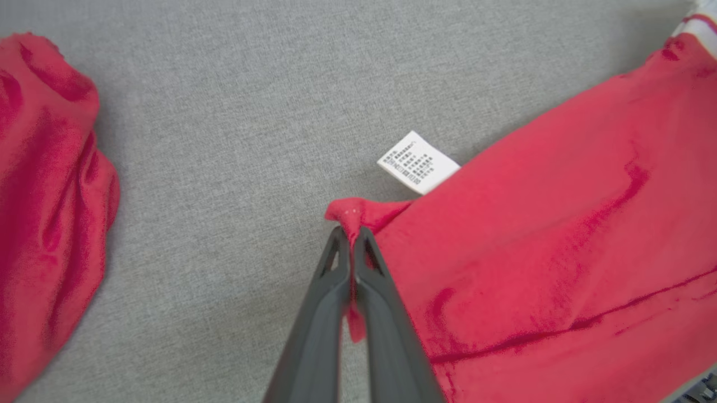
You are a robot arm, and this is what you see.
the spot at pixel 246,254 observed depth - 0.15 meters
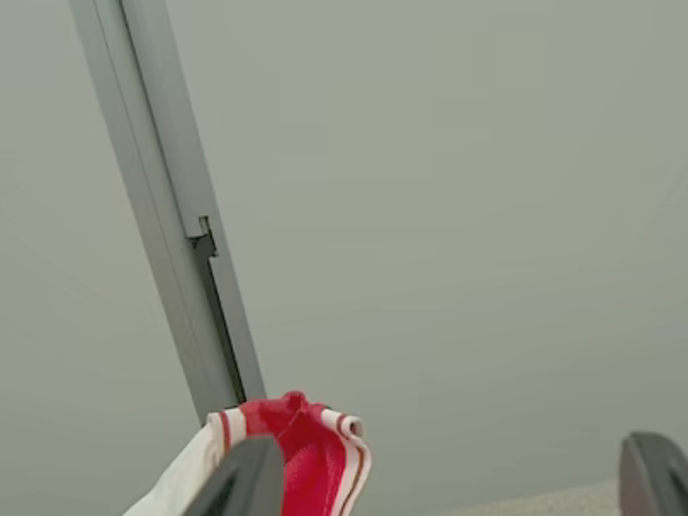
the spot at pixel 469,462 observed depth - 0.77 meters
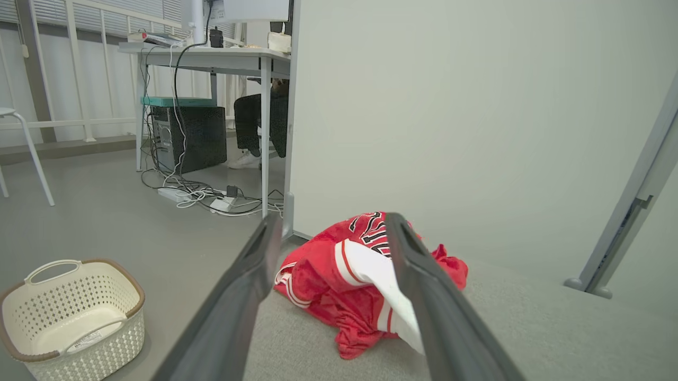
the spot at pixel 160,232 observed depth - 1.10 meters
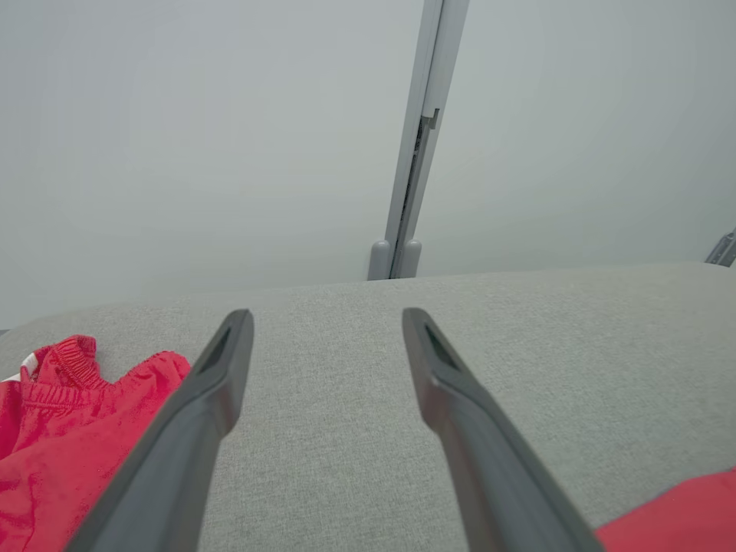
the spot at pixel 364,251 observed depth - 0.82 meters
